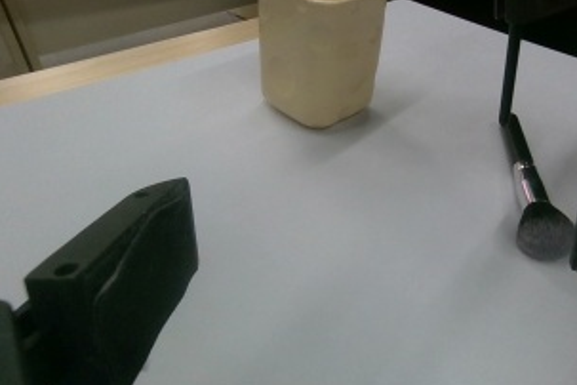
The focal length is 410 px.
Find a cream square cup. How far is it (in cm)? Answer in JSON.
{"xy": [322, 4], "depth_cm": 27.9}
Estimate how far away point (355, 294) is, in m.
0.23
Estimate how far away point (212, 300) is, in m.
0.22
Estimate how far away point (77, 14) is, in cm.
130.8
